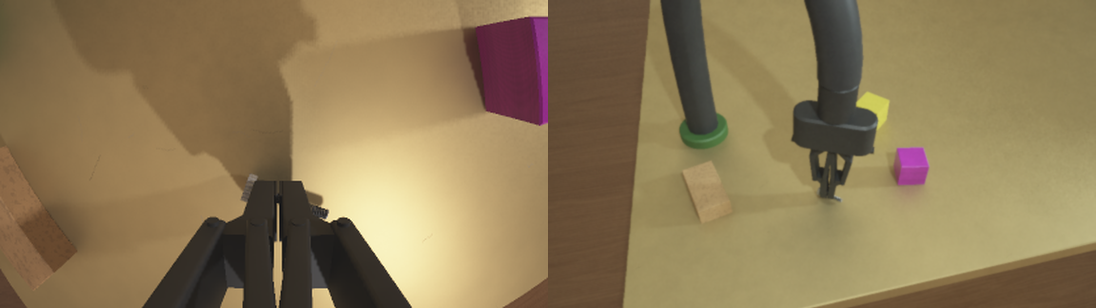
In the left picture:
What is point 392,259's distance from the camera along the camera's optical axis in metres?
0.161

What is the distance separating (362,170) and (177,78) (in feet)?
0.346

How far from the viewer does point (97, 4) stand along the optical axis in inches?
5.16

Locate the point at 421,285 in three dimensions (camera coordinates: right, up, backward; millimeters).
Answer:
(97, -88, -166)

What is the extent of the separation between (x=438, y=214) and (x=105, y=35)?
0.215 m

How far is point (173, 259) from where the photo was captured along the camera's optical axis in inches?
6.70

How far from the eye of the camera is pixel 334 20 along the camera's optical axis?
0.421 ft

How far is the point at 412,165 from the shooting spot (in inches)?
5.72

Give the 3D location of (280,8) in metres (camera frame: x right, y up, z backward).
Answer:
(0.003, 0.069, -0.129)

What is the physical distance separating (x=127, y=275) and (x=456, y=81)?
0.239m

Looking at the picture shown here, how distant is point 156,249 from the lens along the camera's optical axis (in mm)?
169

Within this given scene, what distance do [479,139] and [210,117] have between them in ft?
0.486

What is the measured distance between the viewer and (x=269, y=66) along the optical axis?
5.37 inches

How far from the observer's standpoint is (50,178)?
163mm

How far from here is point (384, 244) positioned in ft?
0.520

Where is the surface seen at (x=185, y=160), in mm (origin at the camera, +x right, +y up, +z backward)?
(-47, -4, -152)
